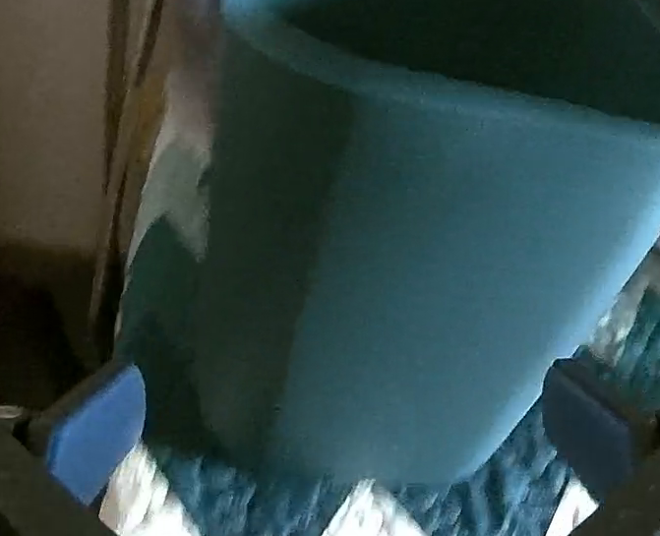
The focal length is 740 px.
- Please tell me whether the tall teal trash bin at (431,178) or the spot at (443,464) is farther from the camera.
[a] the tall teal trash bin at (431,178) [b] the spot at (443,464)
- b
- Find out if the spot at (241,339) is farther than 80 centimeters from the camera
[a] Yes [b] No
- b
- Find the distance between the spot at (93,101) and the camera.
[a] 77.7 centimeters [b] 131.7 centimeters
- a
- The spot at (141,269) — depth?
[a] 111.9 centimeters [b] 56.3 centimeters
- b
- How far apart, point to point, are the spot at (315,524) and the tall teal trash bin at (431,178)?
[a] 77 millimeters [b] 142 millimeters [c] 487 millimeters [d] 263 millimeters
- d
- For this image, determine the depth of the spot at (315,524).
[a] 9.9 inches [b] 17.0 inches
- b
